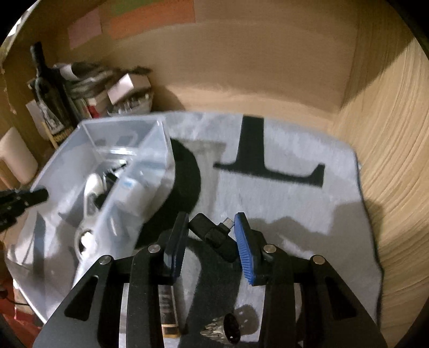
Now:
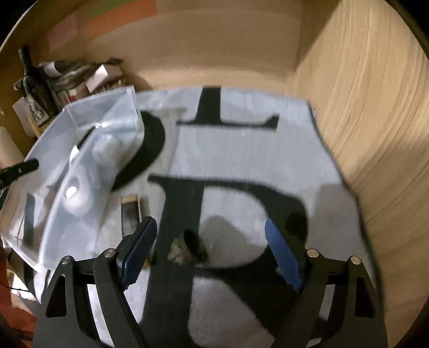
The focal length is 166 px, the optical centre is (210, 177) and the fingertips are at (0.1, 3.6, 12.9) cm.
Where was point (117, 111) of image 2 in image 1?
[144, 142]
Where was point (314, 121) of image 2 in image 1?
[358, 175]
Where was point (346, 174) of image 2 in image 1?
[380, 244]
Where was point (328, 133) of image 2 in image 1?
[372, 194]
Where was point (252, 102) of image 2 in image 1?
[299, 145]
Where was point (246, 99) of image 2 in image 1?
[292, 140]
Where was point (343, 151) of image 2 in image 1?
[384, 220]
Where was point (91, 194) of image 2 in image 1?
[113, 249]
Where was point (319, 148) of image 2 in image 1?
[360, 210]
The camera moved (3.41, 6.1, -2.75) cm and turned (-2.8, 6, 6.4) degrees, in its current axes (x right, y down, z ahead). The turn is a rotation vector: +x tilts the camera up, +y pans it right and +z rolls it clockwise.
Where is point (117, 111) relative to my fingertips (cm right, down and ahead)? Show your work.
Match in image 1: (144, 142)
Lens distortion: too large to triangulate
Estimated depth ≈ 22.9 cm
Right of the camera ≈ -15.4 cm
Down from the camera ≈ -11.0 cm
Offset = (right, down, depth) - fingertips = (-15.4, -11.0, 22.9) - (0.1, 3.6, 12.9) = (-15.5, -14.6, 10.0) cm
Is that point where the fingertips would close? no
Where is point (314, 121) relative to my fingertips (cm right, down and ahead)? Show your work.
Match in image 1: (358, 175)
Lens distortion: too large to triangulate
Estimated depth ≈ 23.9 cm
Right of the camera ≈ 18.3 cm
Down from the camera ≈ -10.0 cm
Offset = (right, down, depth) - fingertips = (18.3, -10.0, 23.9) - (0.1, 3.6, 12.9) = (18.2, -13.6, 11.0) cm
Is that point where the fingertips would close? no
